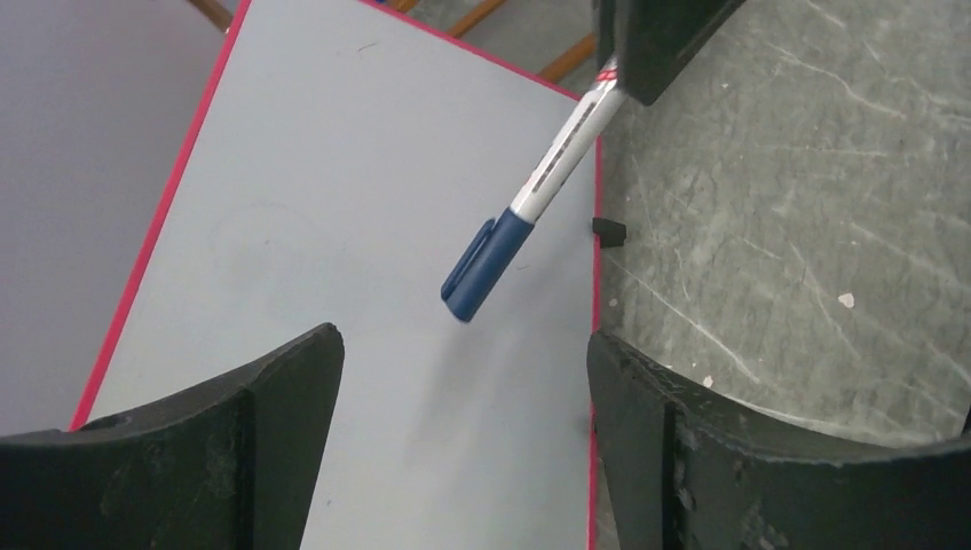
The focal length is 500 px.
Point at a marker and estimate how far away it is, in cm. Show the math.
Location: (500, 237)
Endpoints: (450, 309), (616, 72)
Apparent span = sqrt((616 - 450)**2 + (309 - 72)**2) = 289 px
Physical span ~ 8.8 cm
Depth = focal length * physical span / apparent span = 500 * 8.8 / 289 = 15.2 cm
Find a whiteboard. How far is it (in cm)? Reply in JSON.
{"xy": [376, 136], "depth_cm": 34.3}
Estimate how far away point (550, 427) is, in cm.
33.6
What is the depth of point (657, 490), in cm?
8.9
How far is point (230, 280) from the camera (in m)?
0.274
